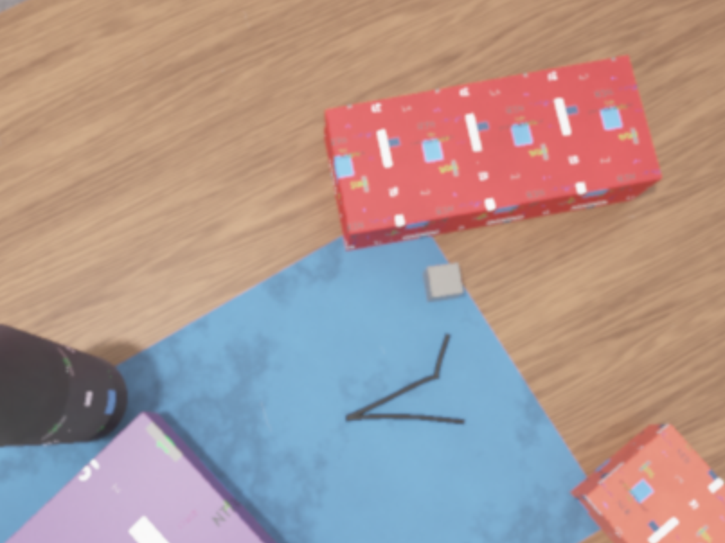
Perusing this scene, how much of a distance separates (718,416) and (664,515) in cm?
11.0

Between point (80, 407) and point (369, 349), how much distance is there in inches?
9.82

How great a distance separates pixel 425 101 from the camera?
1.973ft

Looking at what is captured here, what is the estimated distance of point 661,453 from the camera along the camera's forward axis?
0.569 meters

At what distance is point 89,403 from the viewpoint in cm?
47.8

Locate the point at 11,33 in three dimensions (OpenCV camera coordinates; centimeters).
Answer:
(-33.4, -22.7, 65.1)

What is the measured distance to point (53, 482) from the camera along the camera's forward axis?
0.561 metres

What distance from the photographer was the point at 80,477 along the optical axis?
51.4cm

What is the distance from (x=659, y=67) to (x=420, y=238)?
0.892 ft

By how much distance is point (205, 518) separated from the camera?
515mm

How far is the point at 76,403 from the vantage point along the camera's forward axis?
0.452m

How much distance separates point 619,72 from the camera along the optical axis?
619 mm

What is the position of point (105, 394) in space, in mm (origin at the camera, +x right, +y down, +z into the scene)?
(-197, 95, 515)
